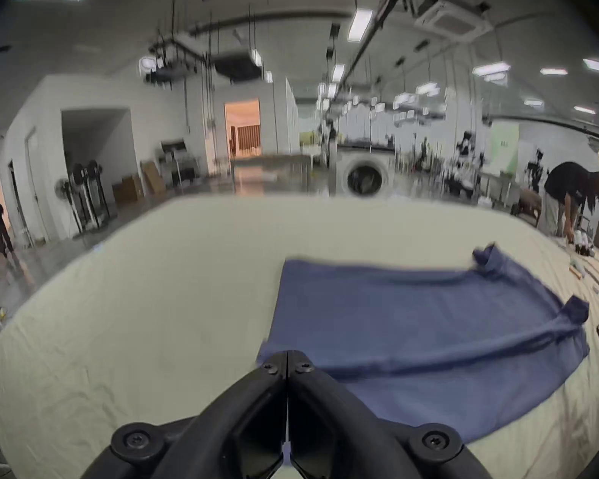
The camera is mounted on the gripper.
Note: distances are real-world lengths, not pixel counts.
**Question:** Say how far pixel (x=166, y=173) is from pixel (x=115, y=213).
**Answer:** 217.3 centimetres

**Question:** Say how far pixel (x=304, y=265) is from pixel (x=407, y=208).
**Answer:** 61.2 centimetres

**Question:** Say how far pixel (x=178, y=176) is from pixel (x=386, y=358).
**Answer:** 608.4 centimetres

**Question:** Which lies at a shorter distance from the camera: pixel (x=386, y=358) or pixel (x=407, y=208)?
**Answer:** pixel (x=386, y=358)

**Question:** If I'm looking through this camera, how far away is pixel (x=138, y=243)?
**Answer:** 50.8 centimetres

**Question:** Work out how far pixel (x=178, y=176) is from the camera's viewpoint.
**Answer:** 498.0 centimetres

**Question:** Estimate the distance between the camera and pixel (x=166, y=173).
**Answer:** 492.9 centimetres

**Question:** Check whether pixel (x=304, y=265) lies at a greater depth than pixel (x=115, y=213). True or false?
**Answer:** false

